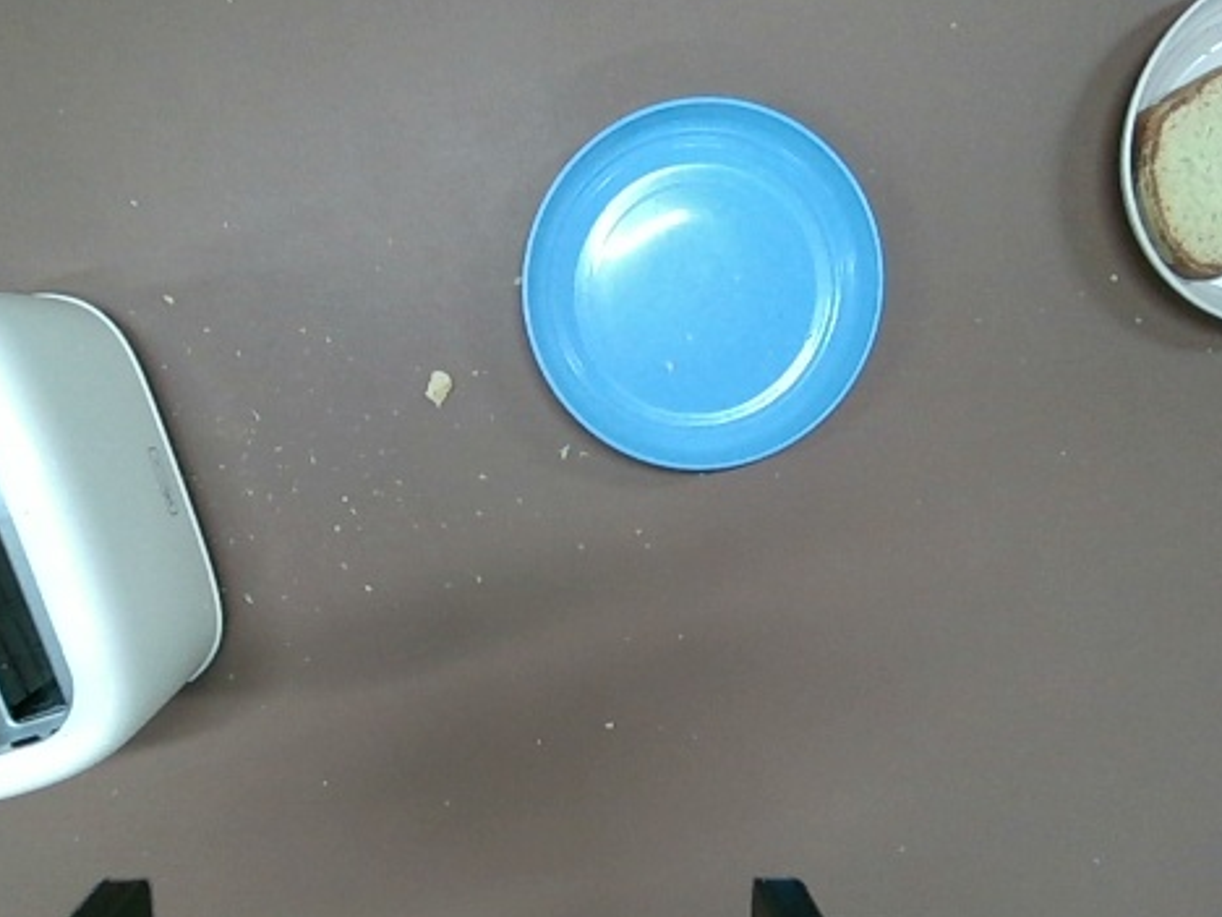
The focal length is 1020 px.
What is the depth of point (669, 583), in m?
0.60
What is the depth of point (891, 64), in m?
0.56
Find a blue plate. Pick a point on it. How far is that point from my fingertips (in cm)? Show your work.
Where the fingertips would meet: pixel (456, 900), depth ≈ 16.4 cm
Blue plate: pixel (706, 252), depth ≈ 56.2 cm
Ahead = object depth - fingertip depth = 56.2 - 16.4 = 39.8 cm
Right of the fingertips ≈ 11.4 cm
Down from the fingertips ≈ -21.0 cm
Distance = √(ahead² + right² + down²) = √(39.8² + 11.4² + (-21.0)²) = 46.4 cm
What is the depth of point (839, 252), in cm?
55.9
